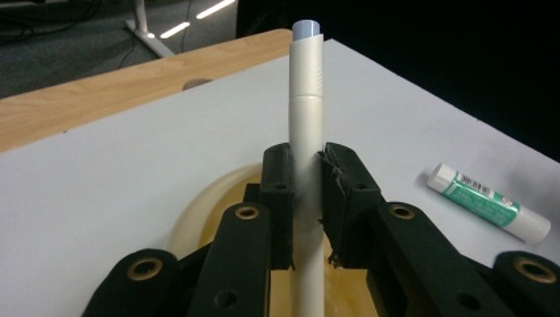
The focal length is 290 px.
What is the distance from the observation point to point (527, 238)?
0.801ft

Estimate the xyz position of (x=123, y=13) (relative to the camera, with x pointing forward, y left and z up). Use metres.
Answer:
(1.688, 0.928, 0.863)

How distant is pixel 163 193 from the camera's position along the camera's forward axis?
0.214 meters

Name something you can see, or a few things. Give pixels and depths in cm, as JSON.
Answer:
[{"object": "white pen", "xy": [307, 119], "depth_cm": 9.0}, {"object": "holder", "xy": [204, 204], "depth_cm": 10.2}]

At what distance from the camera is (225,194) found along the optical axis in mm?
107

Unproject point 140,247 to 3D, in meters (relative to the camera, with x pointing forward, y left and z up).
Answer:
(0.184, 0.090, -0.057)

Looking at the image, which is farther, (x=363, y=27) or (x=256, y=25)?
(x=256, y=25)

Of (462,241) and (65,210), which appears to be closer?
(65,210)

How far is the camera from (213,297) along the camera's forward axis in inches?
1.94

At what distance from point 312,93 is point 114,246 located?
0.542 ft

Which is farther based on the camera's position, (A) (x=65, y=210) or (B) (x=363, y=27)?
(B) (x=363, y=27)

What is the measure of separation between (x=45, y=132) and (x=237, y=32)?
4.156 ft

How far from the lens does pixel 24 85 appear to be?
1140mm

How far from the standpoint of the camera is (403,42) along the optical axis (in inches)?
29.30

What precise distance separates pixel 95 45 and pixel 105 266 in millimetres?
1617

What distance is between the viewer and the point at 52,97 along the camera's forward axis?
0.288m

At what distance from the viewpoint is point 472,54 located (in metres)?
0.609
